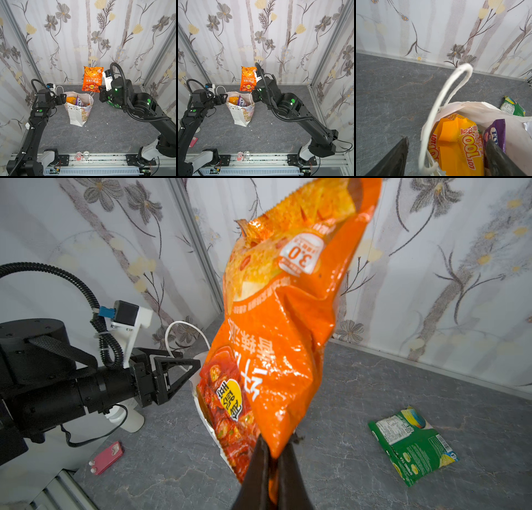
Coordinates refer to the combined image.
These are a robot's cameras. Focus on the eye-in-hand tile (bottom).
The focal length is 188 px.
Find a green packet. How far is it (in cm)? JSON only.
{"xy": [414, 445], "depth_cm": 44.5}
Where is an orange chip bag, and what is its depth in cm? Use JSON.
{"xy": [282, 322], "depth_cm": 7.4}
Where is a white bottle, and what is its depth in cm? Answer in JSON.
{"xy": [130, 419], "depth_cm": 55.3}
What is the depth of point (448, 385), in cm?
55.9
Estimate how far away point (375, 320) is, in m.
0.624
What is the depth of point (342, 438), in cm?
50.3
